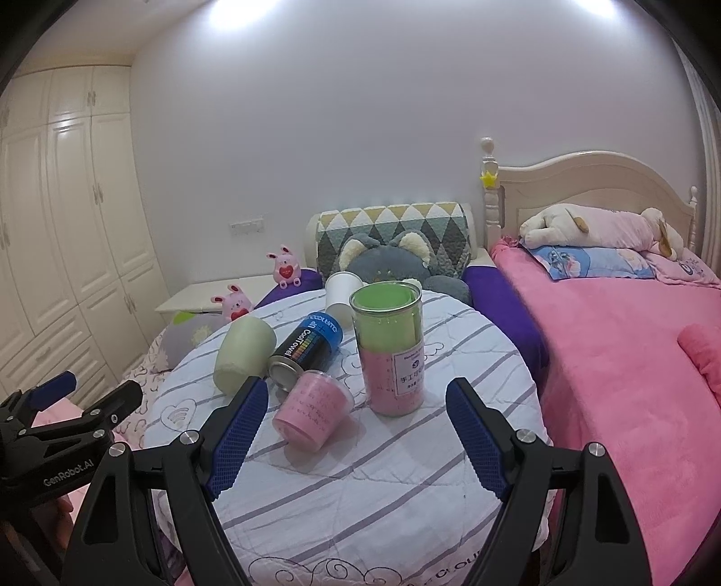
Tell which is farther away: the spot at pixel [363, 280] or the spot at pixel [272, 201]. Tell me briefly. Probably the spot at pixel [272, 201].
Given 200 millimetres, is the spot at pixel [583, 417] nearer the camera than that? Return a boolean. False
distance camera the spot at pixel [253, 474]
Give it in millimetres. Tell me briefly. The depth is 229 millimetres.
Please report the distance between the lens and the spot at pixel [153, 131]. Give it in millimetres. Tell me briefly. It's 1215 millimetres away.
